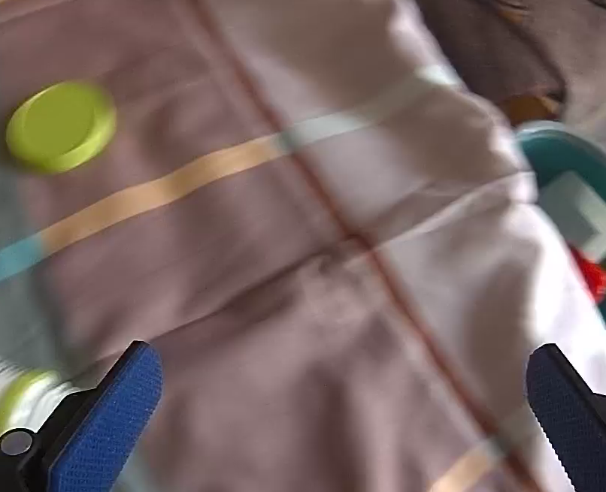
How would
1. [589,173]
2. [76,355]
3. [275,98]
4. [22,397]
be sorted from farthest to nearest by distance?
1. [589,173]
2. [275,98]
3. [76,355]
4. [22,397]

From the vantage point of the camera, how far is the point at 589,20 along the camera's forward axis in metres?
0.441

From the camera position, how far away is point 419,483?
0.193m

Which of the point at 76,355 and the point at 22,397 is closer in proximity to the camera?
the point at 22,397

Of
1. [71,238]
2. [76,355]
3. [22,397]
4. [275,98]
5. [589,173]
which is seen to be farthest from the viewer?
[589,173]

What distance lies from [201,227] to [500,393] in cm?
17.5

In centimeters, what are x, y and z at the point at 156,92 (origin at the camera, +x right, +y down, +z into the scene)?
(-8.7, -8.8, 25.0)

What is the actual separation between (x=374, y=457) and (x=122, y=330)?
0.127 metres

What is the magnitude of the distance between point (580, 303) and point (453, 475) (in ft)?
0.446

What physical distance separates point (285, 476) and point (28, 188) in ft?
0.616

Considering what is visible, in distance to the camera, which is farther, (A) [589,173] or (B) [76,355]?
(A) [589,173]

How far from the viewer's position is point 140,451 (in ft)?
0.571

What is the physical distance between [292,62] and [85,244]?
6.59 inches

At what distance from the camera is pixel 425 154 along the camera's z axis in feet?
0.869

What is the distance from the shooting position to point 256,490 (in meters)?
0.178

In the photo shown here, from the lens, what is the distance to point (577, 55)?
424mm

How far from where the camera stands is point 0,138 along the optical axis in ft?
0.706

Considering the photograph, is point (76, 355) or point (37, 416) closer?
point (37, 416)

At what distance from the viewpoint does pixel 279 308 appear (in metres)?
0.210

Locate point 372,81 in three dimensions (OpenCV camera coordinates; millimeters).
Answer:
(43, -103, 274)

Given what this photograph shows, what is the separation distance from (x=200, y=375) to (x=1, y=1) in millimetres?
299

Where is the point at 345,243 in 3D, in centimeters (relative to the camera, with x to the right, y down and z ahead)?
(2.1, -0.1, 23.1)

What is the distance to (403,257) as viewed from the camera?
8.89 inches
